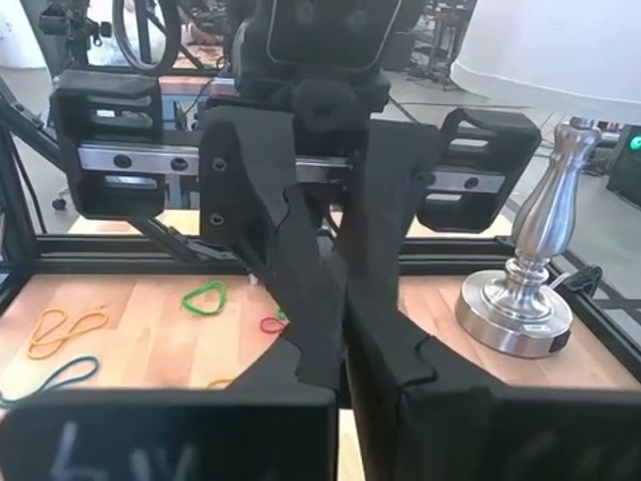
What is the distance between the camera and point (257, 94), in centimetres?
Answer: 17.0 centimetres
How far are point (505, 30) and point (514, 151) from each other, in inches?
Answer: 9.0 inches
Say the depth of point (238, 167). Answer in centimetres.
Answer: 15.0 centimetres
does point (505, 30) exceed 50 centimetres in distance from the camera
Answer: Nope
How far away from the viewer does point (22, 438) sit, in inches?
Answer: 1.4 inches
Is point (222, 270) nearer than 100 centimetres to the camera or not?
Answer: Yep
